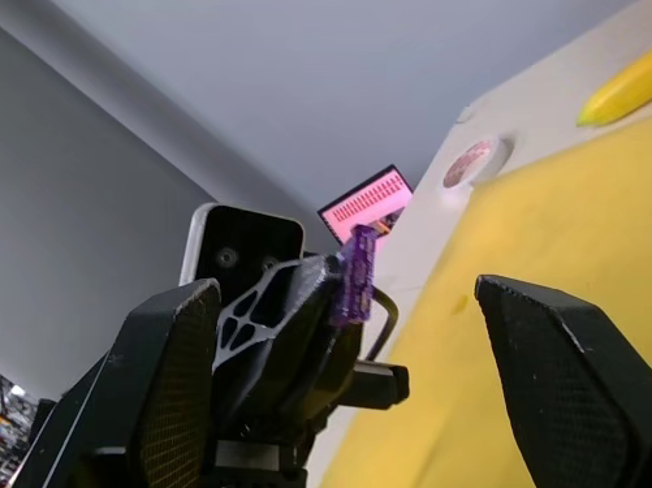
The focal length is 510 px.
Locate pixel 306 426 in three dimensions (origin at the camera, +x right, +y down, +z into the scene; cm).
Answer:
(-0.6, 5.2, 14.5)

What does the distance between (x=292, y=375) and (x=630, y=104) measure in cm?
46.5

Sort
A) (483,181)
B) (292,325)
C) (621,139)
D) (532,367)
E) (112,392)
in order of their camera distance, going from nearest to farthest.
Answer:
(112,392), (532,367), (292,325), (621,139), (483,181)

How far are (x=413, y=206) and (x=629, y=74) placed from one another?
32.8cm

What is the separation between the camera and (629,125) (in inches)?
16.77

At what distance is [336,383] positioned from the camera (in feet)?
0.38

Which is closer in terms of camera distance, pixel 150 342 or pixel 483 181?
pixel 150 342

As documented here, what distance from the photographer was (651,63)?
44.7 centimetres

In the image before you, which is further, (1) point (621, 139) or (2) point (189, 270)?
(1) point (621, 139)

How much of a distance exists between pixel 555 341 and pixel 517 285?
0.075 feet

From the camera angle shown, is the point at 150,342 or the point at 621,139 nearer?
the point at 150,342

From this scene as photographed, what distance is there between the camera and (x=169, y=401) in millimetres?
68

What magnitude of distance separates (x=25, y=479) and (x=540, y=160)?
531 mm

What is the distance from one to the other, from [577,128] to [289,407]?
50.7cm

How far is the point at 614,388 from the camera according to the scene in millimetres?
64

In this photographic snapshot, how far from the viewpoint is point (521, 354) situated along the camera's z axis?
89 mm

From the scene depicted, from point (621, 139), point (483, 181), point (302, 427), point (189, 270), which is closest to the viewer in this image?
point (302, 427)

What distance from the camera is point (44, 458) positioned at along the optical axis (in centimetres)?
5.8

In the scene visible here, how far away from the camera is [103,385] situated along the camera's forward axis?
63mm

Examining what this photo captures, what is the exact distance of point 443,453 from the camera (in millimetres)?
333

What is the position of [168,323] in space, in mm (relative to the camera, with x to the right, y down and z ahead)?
(-23, 12, 74)

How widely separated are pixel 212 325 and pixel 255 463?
0.06 meters

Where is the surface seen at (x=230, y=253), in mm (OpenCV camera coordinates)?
(-37, 4, 199)
